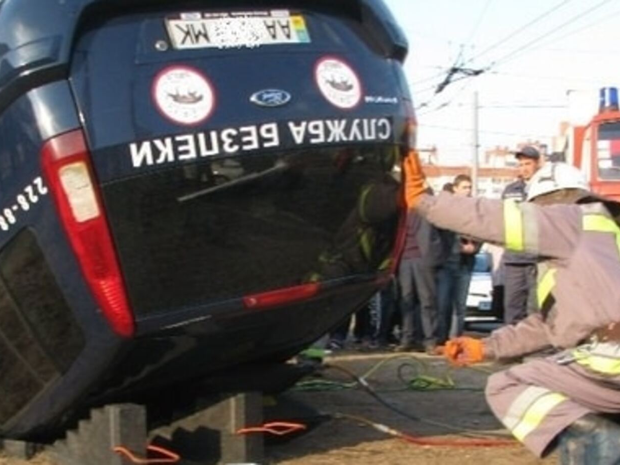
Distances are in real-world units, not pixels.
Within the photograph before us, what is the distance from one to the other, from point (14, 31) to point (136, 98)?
49 cm

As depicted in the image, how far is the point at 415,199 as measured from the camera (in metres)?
4.75

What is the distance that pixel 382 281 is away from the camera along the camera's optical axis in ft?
16.9

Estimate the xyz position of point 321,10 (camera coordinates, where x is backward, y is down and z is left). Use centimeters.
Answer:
(-479, -87, -4)

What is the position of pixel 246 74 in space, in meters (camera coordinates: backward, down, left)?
(-4.43, -0.58, 0.23)

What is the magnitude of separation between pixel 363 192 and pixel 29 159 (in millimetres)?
1315

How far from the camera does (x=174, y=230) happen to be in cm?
439

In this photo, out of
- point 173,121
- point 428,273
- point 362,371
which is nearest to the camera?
point 173,121

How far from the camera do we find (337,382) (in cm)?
801

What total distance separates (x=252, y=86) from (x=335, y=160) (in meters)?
0.45

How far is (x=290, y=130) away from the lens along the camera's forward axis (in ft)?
14.6

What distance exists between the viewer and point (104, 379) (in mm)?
4675

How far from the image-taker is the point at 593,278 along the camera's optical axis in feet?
14.5

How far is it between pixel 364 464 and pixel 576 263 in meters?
1.68

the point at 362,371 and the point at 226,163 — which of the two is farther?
the point at 362,371

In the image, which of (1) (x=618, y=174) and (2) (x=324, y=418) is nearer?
(2) (x=324, y=418)

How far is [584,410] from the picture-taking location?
14.9 feet

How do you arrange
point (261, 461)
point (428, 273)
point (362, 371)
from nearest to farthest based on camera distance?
point (261, 461) < point (362, 371) < point (428, 273)

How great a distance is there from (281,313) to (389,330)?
6.98m

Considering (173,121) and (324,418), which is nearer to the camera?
(173,121)

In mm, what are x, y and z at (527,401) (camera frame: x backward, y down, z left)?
(-4606, 639, -821)

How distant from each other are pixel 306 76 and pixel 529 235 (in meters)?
1.02

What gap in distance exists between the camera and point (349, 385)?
7.98 metres
